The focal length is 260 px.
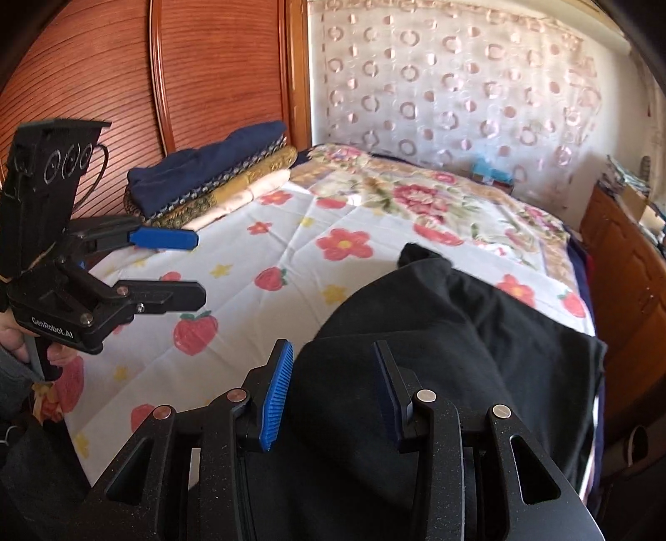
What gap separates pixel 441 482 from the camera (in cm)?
4.3

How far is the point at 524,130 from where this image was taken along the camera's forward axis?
45.52 inches

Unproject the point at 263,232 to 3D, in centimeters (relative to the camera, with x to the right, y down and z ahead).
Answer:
(-9.0, -6.8, 32.4)

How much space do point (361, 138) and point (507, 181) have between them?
1.207 m

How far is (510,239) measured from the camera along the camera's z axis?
768 mm

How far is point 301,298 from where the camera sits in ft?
0.788

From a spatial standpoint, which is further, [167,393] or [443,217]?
[443,217]

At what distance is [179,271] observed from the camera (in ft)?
0.897

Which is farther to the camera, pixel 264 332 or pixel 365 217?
pixel 365 217

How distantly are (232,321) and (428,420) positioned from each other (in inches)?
7.69

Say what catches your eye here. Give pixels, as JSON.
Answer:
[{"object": "black garment", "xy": [479, 354]}]

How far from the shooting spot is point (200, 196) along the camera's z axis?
1.064ft

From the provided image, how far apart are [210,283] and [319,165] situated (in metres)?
1.026

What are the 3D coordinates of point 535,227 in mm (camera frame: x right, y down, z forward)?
(862, -247, 838)

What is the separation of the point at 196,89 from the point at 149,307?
102.1 cm

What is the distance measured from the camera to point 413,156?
1.768 m

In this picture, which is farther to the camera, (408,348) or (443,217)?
(443,217)

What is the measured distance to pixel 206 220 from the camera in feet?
1.102
